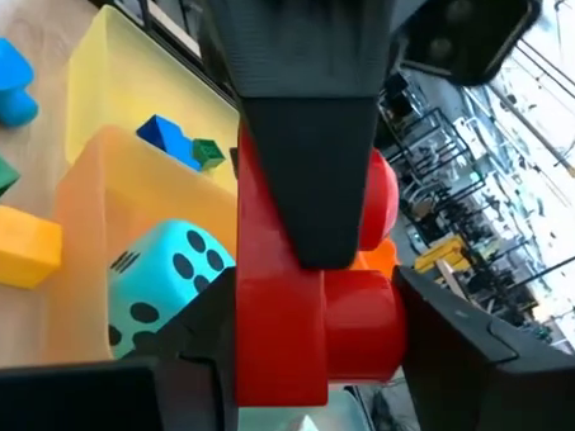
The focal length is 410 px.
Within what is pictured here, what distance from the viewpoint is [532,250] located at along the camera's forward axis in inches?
172.58

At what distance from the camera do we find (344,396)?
0.366 meters

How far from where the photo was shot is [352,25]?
0.265 feet

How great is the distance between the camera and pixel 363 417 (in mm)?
366

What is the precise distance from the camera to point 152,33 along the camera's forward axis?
0.587 metres

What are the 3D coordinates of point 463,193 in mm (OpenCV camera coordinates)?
(2092, -263, 4903)

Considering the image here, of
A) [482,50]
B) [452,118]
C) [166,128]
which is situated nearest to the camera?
[482,50]

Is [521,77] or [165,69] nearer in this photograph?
[165,69]

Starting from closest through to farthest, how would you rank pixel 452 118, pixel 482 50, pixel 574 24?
pixel 482 50, pixel 574 24, pixel 452 118

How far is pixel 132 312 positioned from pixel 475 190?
16.861ft

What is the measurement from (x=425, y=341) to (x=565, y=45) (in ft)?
16.991

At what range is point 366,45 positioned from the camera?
0.264ft

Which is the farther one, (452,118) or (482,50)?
(452,118)

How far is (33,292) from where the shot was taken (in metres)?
0.246

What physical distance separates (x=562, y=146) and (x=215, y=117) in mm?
4685

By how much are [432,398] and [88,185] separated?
0.798 ft

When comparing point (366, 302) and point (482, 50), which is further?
point (482, 50)

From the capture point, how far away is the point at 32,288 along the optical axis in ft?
0.796

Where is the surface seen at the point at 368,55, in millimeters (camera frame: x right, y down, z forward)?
(16, -31, 80)

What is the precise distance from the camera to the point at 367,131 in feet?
0.264

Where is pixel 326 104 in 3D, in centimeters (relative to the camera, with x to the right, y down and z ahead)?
(0.8, -2.2, 8.0)

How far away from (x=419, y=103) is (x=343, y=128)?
569.3 cm

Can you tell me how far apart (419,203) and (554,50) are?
2.133 meters
